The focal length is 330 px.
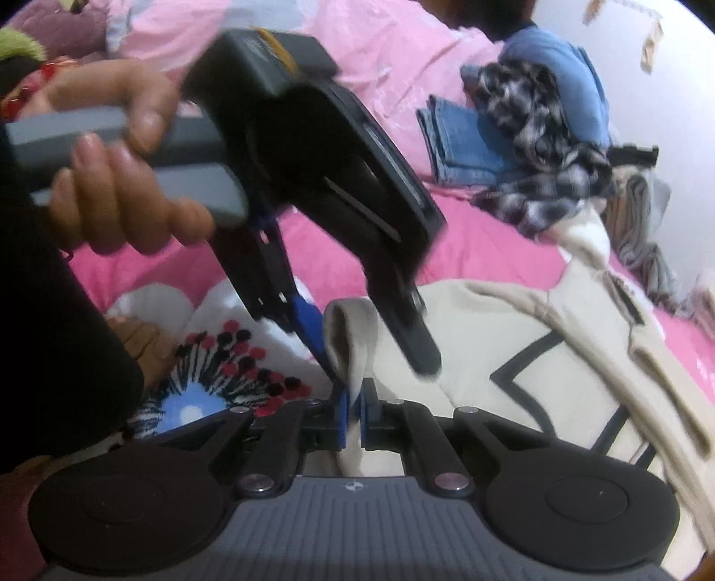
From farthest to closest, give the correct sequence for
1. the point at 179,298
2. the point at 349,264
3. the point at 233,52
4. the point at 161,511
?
the point at 349,264 > the point at 179,298 > the point at 233,52 > the point at 161,511

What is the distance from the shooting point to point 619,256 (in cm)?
56.2

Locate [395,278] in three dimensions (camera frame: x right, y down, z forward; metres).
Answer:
(0.017, -0.011, 0.132)

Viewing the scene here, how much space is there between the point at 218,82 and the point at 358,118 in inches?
2.66

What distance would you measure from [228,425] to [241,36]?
0.502 ft

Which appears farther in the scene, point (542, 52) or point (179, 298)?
point (542, 52)

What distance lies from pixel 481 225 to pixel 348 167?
1.196ft

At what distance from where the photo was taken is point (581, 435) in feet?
0.673

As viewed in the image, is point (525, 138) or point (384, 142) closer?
point (384, 142)

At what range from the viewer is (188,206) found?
0.371 feet

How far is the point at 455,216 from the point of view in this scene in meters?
0.429

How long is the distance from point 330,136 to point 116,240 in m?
0.092

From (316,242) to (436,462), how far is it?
26.4 cm

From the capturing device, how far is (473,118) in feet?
1.607

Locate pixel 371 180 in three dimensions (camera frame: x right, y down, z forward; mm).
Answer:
(6, -46, 115)

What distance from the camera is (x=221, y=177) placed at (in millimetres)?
127

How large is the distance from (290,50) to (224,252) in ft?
0.395

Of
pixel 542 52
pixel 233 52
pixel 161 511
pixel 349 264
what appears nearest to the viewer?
pixel 161 511

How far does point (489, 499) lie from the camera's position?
0.166ft

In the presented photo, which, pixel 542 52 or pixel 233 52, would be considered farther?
pixel 542 52

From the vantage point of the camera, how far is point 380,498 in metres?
0.054

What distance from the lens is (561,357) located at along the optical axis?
268 millimetres

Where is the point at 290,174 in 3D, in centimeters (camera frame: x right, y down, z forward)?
(-2.6, -5.3, 12.6)
